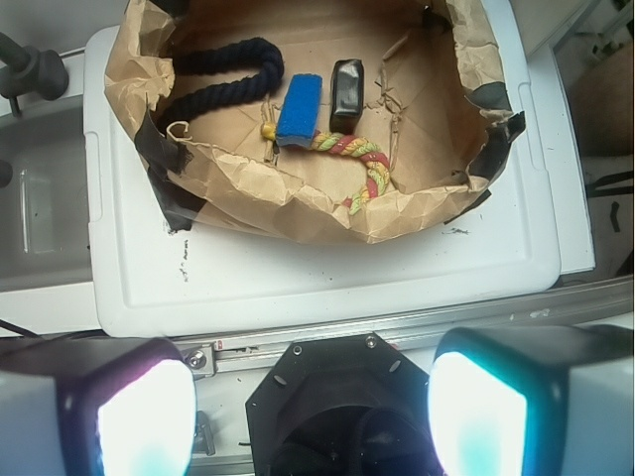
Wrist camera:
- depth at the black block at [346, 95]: 251 millimeters
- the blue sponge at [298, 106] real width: 28 millimeters
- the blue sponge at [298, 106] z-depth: 257 millimeters
